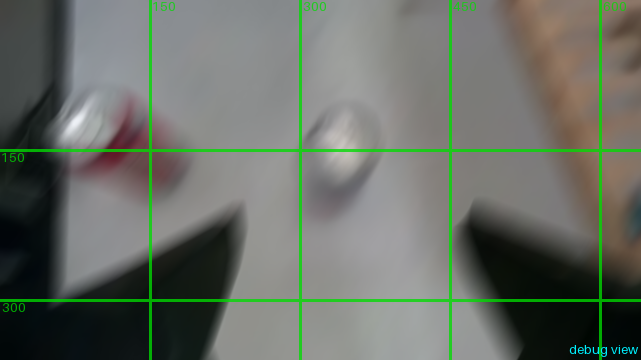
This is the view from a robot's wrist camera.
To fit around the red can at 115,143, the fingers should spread 6.4 centimeters.
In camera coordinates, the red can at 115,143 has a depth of 26.3 centimeters.
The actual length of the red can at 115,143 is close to 12.7 centimeters.
